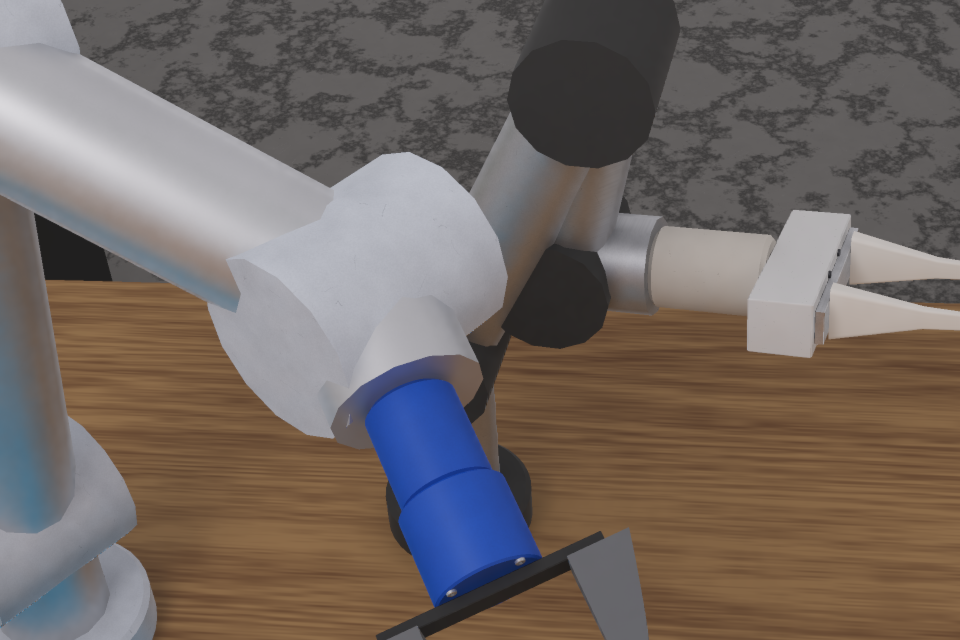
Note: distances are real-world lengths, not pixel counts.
**Question:** Work out how far pixel x=431, y=279 is from pixel x=94, y=607. Reply in plain English.
**Answer:** A string stretched from pixel x=431, y=279 to pixel x=94, y=607 would measure 0.48 m.

**Question:** Work out how far pixel x=144, y=482 is from pixel x=161, y=421. Reply in plain English.
**Answer:** A string stretched from pixel x=144, y=482 to pixel x=161, y=421 would measure 0.07 m.

**Question:** Work out how far pixel x=704, y=165 is from pixel x=628, y=393. Reply in plain English.
**Answer:** A string stretched from pixel x=704, y=165 to pixel x=628, y=393 would measure 1.92 m.

**Question:** What's the camera's distance to pixel x=431, y=279? Reply in plain English.
**Answer:** The camera's distance to pixel x=431, y=279 comes out to 0.75 m.

**Question:** What's the depth of pixel x=628, y=393 in this frame? Reply in plain English.
**Answer:** Measured from the camera, pixel x=628, y=393 is 1.31 m away.

**Question:** Say whether pixel x=144, y=482 is located less than 0.5 m from the camera that shot this. True or false?
**Answer:** false

